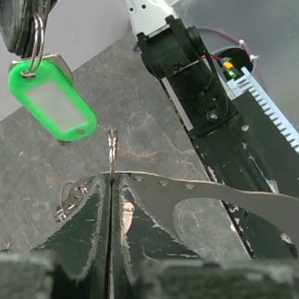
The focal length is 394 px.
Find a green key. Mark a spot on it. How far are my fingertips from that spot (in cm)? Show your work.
Where the fingertips would meet: pixel (112, 182), depth ≈ 14.9 cm
Green key: pixel (52, 100), depth ≈ 15.6 cm
Forward = object depth - fingertip depth = 15.6 - 14.9 = 0.7 cm
Right of the fingertips ≈ -2.4 cm
Down from the fingertips ≈ -3.2 cm
Total distance = √(forward² + right² + down²) = √(0.7² + (-2.4)² + (-3.2)²) = 4.1 cm
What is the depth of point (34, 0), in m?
0.151
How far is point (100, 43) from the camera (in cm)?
89.5
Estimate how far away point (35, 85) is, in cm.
15.2
